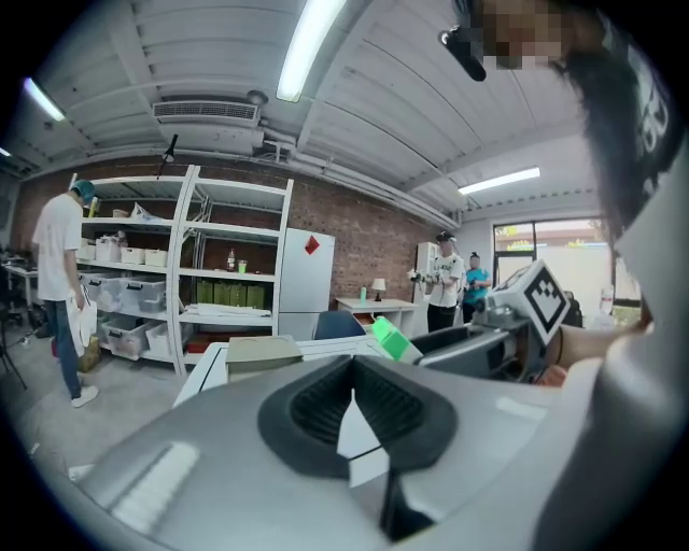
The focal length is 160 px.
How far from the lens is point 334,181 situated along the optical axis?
2149 mm

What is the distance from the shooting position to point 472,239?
126.73 inches

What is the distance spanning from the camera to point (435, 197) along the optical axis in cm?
288.3

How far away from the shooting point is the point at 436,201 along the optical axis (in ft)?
10.02

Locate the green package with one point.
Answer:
(393,339)

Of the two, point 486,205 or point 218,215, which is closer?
point 218,215

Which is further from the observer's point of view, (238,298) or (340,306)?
(340,306)

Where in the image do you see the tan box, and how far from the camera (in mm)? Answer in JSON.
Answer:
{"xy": [262, 350], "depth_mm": 473}

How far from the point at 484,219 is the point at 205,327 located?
212.73 inches

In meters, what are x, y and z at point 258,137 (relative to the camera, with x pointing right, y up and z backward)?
(-0.981, 1.539, -1.348)

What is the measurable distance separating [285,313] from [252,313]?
331mm

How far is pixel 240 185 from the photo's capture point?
1.22 m

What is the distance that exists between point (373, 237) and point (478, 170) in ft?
6.63

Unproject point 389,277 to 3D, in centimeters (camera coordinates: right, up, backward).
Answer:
(76.5, -3.3, -290.9)

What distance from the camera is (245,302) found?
1.54m

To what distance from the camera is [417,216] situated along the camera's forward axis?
3194mm

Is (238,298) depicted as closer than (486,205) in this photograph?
Yes

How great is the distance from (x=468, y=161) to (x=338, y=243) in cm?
218.3

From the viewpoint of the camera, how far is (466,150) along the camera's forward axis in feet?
5.00
